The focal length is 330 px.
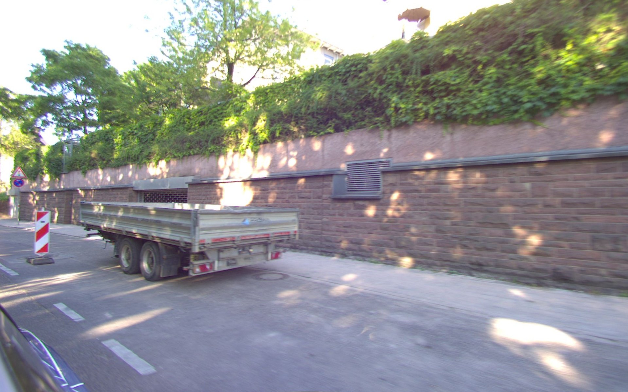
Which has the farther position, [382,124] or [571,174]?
[382,124]

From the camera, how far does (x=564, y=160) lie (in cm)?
594

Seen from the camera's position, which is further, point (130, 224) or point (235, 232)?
point (130, 224)

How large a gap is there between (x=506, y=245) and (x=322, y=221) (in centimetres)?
459

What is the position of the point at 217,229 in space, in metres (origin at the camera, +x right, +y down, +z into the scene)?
(-1.50, 0.55, 5.36)

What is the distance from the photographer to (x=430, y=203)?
7.46 meters

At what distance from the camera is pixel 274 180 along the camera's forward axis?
10.8 metres

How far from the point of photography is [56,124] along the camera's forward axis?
2489 cm

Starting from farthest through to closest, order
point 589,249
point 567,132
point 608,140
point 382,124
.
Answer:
point 382,124 > point 567,132 > point 608,140 > point 589,249

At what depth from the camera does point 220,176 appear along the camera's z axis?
13573 millimetres

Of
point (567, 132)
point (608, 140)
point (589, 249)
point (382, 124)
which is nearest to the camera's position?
point (589, 249)

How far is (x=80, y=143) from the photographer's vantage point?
1026 inches

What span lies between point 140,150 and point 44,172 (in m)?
13.6

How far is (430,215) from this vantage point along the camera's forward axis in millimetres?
7468

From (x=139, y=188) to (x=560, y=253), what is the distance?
17299 millimetres

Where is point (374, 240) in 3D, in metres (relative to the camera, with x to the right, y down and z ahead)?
(1.65, 1.13, 8.31)

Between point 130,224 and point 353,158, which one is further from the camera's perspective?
point 353,158

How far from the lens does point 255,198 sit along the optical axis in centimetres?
1127

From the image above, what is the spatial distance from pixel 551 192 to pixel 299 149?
7.01 metres

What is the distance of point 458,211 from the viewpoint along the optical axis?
710 centimetres

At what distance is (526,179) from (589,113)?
1680 mm

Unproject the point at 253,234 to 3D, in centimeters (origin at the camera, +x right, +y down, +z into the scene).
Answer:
(-102, 71, 598)

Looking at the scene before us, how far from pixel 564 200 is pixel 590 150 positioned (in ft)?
3.09
